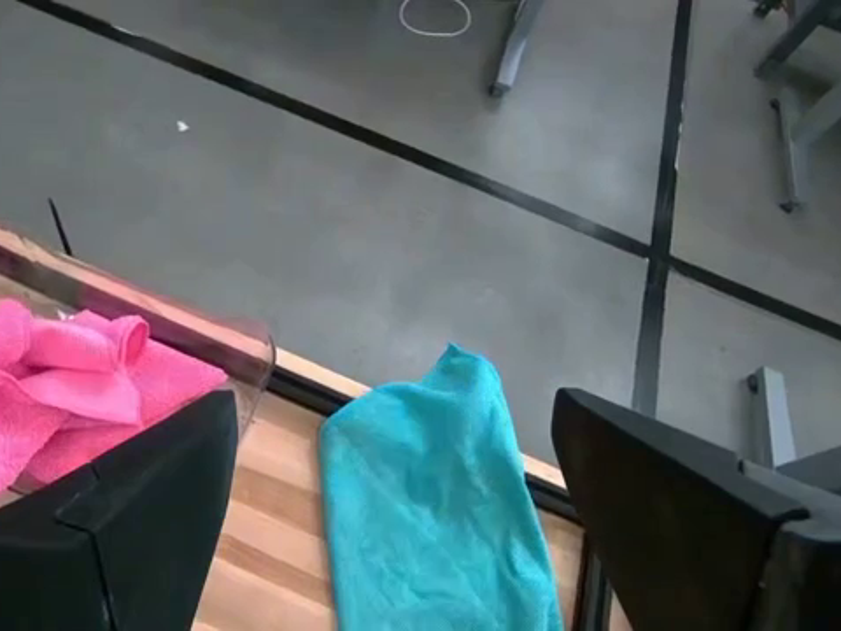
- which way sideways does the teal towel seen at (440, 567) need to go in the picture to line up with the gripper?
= left
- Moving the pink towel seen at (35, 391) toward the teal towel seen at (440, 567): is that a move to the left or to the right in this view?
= right
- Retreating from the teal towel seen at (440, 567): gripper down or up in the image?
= up
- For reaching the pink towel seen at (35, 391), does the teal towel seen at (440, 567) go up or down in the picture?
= up
